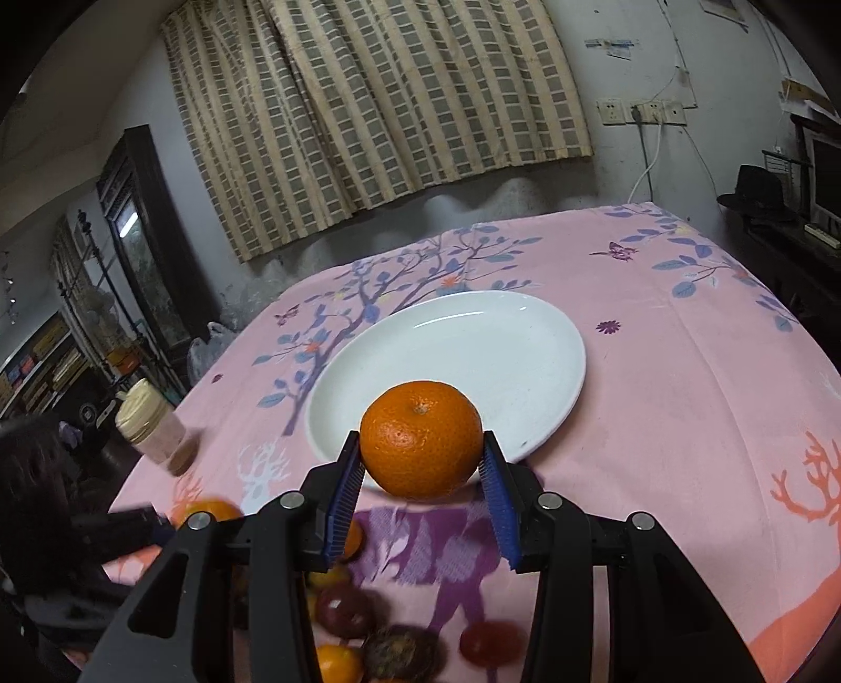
Nearer to camera: the orange fruit at 421,430, or the plate at 506,349? the orange fruit
Compared to 1 inch, is the orange fruit at 421,430 wider? yep
